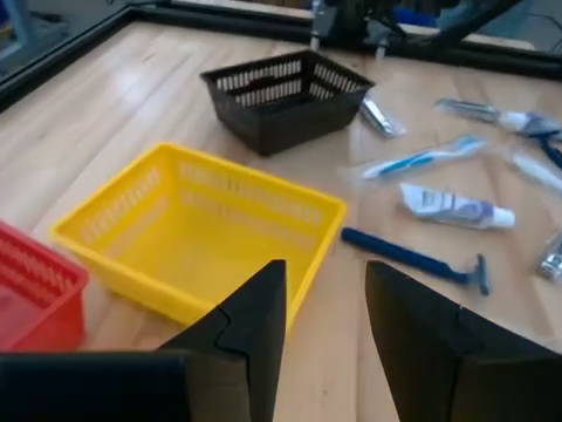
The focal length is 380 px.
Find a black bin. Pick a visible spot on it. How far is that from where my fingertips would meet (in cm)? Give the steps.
Where the fingertips would meet: pixel (328, 281), depth ~ 11.0 cm
Black bin: pixel (285, 90), depth ~ 46.3 cm
Ahead = object depth - fingertip depth = 46.3 - 11.0 = 35.3 cm
Right of the fingertips ~ -2.0 cm
Down from the fingertips ~ -17.0 cm
Total distance = sqrt(ahead**2 + right**2 + down**2) = sqrt(35.3**2 + (-2.0)**2 + (-17.0)**2) = 39.2 cm
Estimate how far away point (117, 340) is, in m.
0.233
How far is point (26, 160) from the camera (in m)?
0.348
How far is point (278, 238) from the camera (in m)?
0.299
